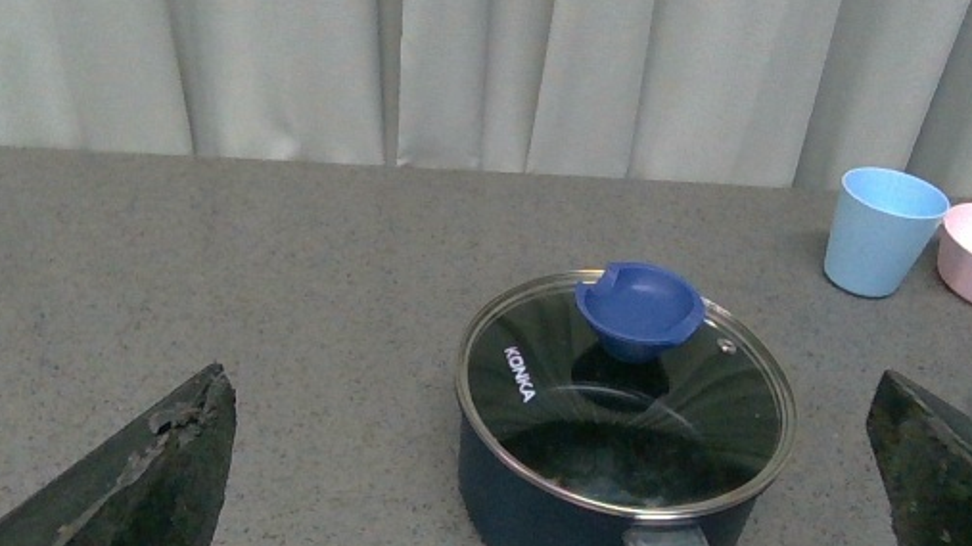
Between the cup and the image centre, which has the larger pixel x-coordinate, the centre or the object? the object
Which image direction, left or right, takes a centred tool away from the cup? left
